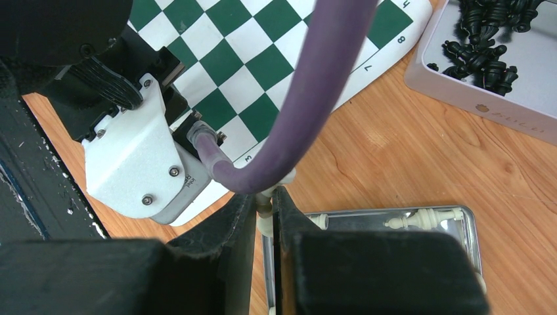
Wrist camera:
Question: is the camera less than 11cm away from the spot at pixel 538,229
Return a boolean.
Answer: false

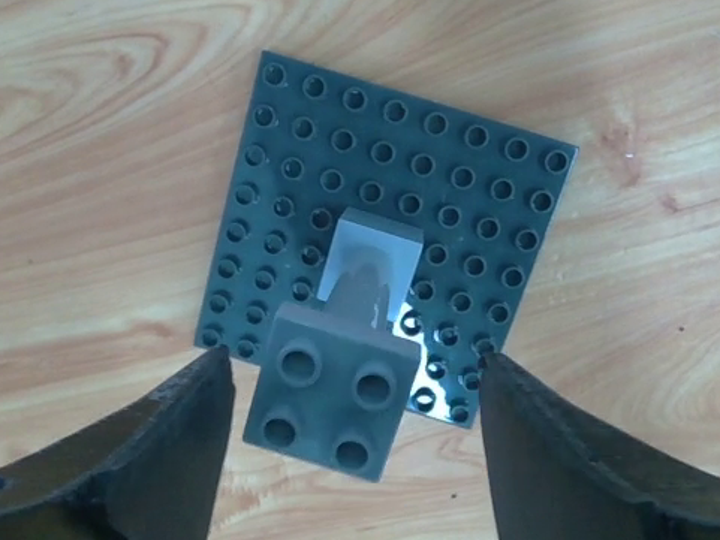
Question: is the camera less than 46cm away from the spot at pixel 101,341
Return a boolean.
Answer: true

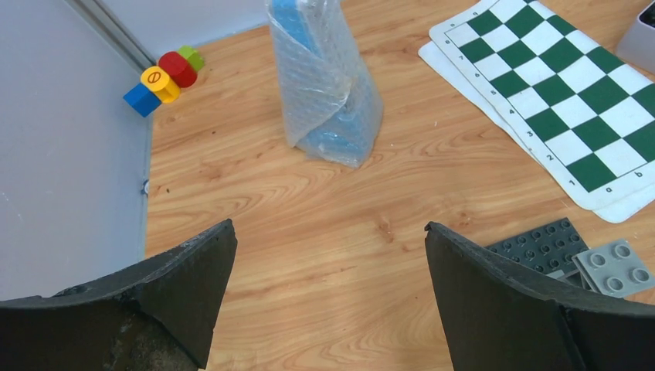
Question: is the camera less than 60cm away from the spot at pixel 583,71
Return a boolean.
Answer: true

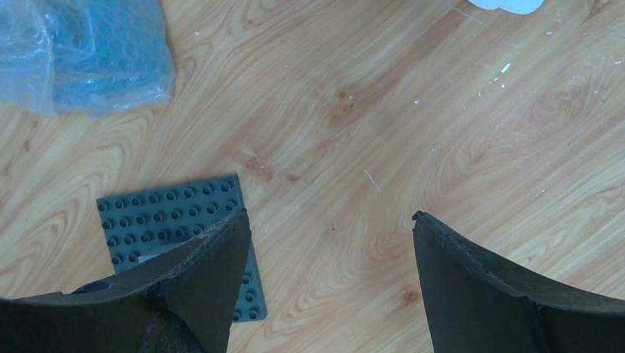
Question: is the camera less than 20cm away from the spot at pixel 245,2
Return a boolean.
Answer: false

